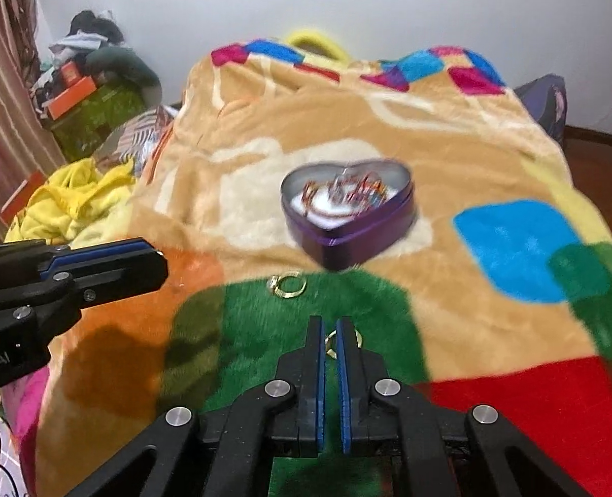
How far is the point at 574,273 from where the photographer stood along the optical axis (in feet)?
0.51

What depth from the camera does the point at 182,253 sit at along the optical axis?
242 millimetres

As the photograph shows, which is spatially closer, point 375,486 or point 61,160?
point 375,486

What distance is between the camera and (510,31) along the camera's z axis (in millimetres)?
928

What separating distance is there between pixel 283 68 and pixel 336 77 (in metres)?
0.13

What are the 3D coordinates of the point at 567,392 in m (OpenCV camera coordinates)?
(0.128, 0.072, 0.102)

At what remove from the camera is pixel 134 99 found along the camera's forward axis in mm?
1491

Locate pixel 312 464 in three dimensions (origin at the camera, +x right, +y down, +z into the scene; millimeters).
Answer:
(2, 98, 118)

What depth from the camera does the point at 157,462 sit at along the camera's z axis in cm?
5.0

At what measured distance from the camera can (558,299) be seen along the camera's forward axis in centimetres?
14.3

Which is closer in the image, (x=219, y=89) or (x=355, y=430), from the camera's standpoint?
(x=355, y=430)

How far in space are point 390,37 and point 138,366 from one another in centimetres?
149.2

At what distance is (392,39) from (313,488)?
59.91 inches

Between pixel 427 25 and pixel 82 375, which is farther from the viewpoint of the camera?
pixel 427 25

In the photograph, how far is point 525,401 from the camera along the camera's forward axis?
10.8 centimetres

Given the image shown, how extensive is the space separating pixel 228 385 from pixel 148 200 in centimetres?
23.8

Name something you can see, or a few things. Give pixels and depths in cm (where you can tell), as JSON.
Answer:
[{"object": "yellow garment", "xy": [75, 198], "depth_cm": 53.0}, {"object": "gold ring", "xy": [333, 343]}]

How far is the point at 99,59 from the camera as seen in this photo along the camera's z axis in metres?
1.14
